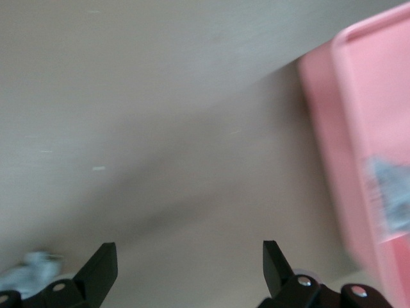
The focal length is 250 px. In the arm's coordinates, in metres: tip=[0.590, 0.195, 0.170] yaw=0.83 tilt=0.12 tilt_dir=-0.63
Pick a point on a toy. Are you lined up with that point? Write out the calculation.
Toy: at (29, 272)
Going straight down, the gripper lands at: (195, 169)
Error right in the image ≈ -0.238 m
Error up in the image ≈ -0.144 m
Image right, in the arm's axes = (cos(yaw), sin(yaw)) = (cos(0.83), sin(0.83)) = (0.675, 0.738)
Image up, in the arm's axes = (-sin(yaw), cos(yaw)) = (-0.738, 0.675)
Move = error right * image right + error up * image up = -0.238 * (0.675, 0.738) + (-0.144) * (-0.738, 0.675) = (-0.054, -0.273) m
New position = tip + move = (0.590, 0.195) + (-0.054, -0.273) = (0.536, -0.078) m
Distance to move = sqrt((-0.054)^2 + (-0.273)^2) = 0.278 m
Lined up (within 0.02 m)? 0.278 >= 0.02, so no
